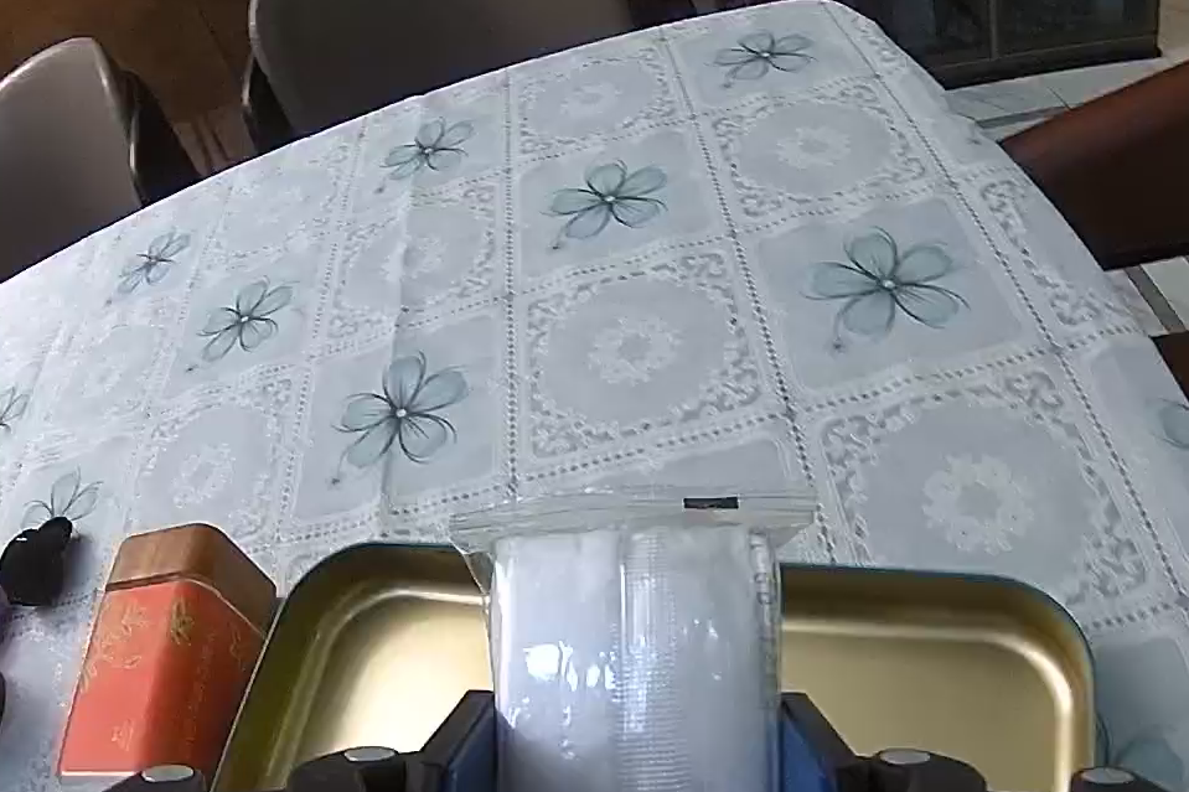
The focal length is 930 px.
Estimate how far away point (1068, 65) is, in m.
1.735
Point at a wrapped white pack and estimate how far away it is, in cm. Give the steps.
Pixel: (635, 683)
Endpoints: (493, 680), (778, 675)
Span in the image = √((778 - 493)² + (680 - 675)²) = 285 px
Real span ≈ 4.1 cm
Distance from the camera = focal length · real span / span in the image = 930 · 4.1 / 285 = 13.4 cm
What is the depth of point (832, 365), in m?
0.405
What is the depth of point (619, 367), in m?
0.437
